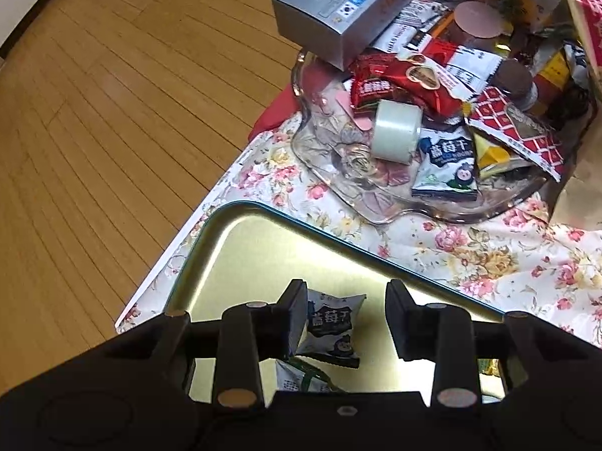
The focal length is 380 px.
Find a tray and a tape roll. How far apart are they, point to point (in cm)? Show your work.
Tray: at (248, 251), depth ~ 29.3 cm
Tape roll: at (396, 133), depth ~ 26.0 cm
Difference across the image ~ 14.4 cm
Depth difference = 29.3 - 26.0 = 3.3 cm
Straight-line distance = sqrt(difference across the image**2 + depth difference**2) = sqrt(14.4**2 + 3.3**2) = 14.8 cm
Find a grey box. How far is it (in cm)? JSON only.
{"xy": [335, 7], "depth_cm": 25.5}
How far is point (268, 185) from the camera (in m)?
0.30
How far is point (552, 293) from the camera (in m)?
0.26
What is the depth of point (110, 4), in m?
0.88
